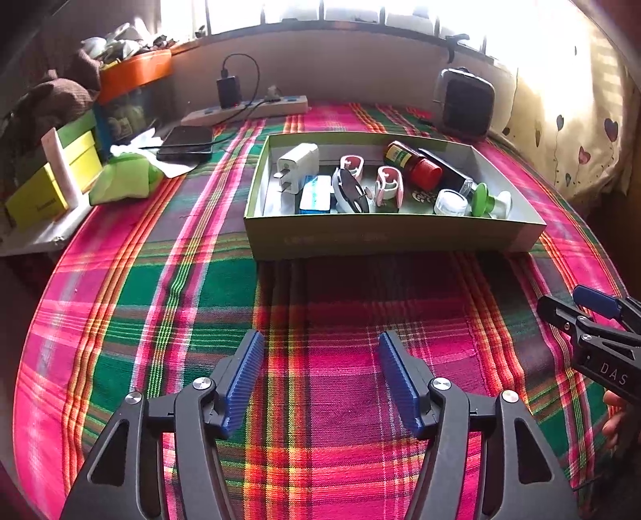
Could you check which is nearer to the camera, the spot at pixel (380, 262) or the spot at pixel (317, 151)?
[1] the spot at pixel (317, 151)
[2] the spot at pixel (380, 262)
2
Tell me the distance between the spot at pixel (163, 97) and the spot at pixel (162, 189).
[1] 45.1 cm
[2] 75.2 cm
1
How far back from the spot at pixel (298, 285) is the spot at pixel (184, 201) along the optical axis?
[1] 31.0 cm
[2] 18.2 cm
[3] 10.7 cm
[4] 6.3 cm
4
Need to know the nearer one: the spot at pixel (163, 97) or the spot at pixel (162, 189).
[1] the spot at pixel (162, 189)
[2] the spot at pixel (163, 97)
1
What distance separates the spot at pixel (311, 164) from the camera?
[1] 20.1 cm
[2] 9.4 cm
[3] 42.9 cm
1
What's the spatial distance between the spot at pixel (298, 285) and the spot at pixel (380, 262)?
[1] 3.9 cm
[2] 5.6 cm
2
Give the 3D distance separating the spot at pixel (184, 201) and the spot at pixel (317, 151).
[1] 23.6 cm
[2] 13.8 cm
2
